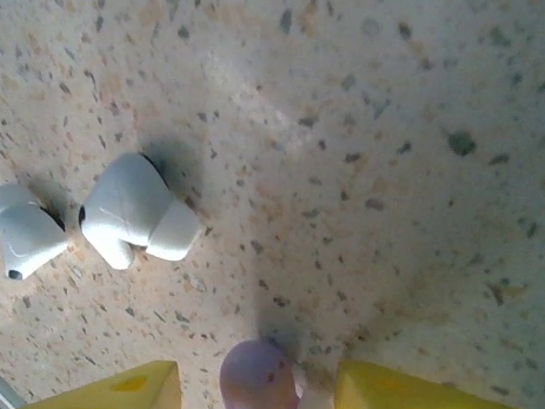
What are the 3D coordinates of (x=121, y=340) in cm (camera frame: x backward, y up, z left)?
(-12.7, -3.8, 4.2)

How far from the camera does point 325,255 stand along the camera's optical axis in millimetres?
84

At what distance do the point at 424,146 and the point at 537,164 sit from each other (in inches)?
0.57

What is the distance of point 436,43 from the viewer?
0.202 ft

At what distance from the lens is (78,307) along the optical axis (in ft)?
0.428

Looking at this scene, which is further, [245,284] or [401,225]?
[245,284]

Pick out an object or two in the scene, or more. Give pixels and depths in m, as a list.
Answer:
- pink-purple earbud [260,387]: 0.089 m

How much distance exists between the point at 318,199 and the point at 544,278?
0.117 ft

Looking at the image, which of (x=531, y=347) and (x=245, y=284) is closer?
(x=531, y=347)

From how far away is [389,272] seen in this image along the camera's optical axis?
79mm

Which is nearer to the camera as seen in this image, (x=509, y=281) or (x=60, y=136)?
(x=509, y=281)

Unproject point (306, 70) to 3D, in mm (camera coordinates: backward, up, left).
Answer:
(-71, 20, -5)

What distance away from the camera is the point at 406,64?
6.4 centimetres

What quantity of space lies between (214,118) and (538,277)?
5.7 cm

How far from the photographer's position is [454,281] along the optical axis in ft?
0.244

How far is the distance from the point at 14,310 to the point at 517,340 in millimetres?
148

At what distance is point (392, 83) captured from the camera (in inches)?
2.61

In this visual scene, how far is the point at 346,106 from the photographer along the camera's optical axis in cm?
7.1
